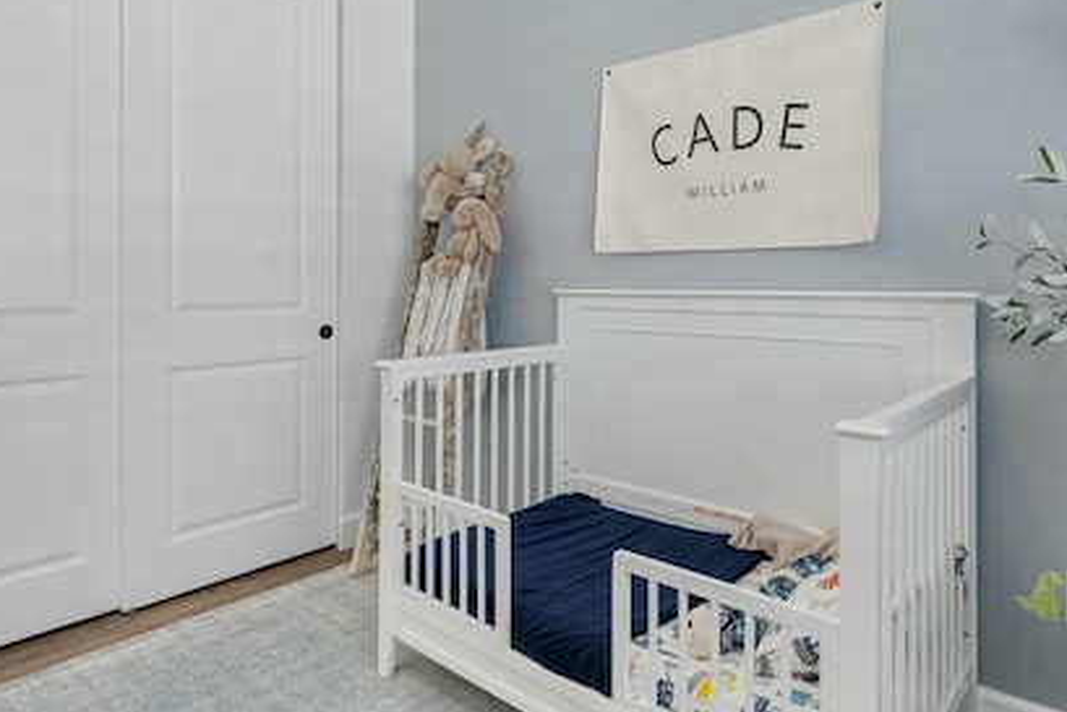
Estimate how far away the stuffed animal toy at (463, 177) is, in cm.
255.9
